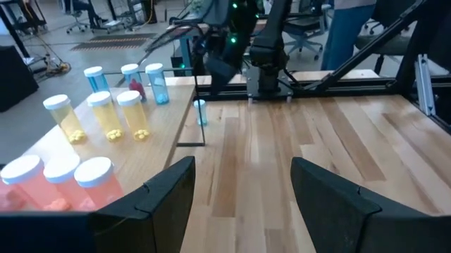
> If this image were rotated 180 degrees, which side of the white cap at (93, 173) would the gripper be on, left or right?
left
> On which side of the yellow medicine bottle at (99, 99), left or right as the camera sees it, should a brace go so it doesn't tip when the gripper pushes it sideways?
left
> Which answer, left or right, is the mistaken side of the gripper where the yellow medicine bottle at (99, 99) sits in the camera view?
right
